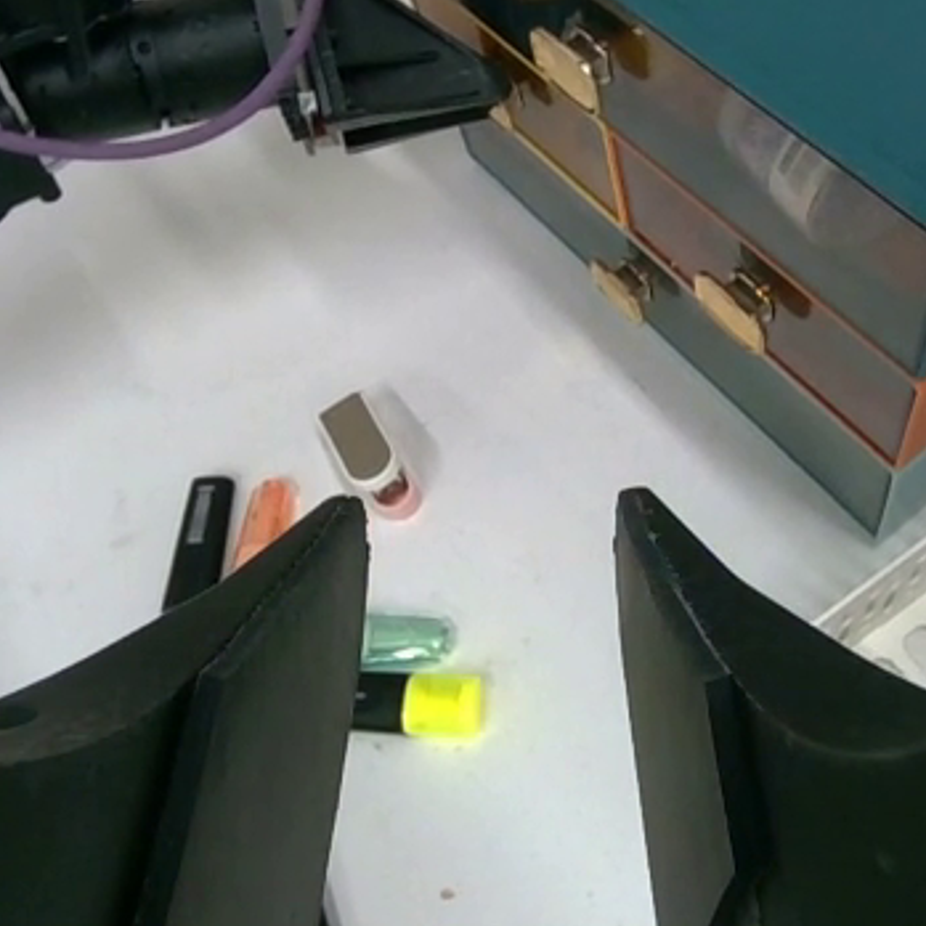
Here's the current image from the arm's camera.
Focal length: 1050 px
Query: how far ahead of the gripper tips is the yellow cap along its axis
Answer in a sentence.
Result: Along the gripper's pointing direction, the yellow cap lies ahead of the fingertips by 10.7 cm.
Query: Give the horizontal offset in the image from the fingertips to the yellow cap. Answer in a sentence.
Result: Taken left-right from the claw, the yellow cap is located 3.1 cm left.
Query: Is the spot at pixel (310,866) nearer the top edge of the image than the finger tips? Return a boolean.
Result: False.
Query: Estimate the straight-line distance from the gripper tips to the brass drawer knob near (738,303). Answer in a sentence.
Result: Distance from the claw tips to the brass drawer knob near (738,303) is estimated at 26.9 cm.
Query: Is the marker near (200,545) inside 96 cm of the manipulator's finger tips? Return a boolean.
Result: true
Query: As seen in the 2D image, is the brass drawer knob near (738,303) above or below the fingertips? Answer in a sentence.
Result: The brass drawer knob near (738,303) appears above the fingertips in the 2D image.
